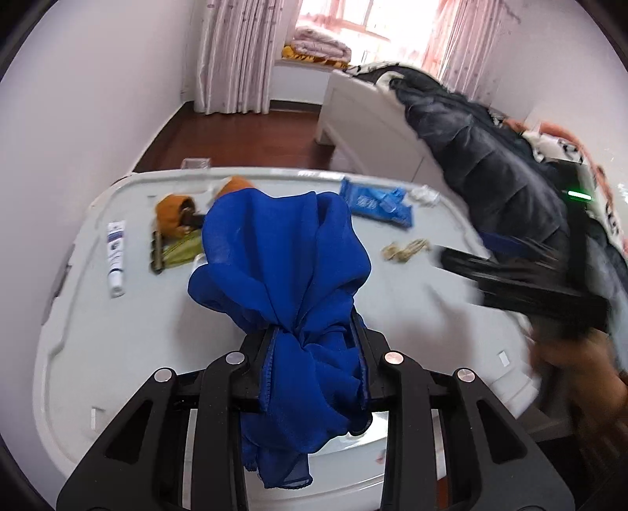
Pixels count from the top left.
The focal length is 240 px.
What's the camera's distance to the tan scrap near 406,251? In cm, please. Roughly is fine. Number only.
31

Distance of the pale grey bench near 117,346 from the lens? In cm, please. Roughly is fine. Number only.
16

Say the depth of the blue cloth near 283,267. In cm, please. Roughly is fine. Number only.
11

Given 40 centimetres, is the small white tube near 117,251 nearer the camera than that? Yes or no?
yes

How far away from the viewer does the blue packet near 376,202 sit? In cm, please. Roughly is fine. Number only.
34

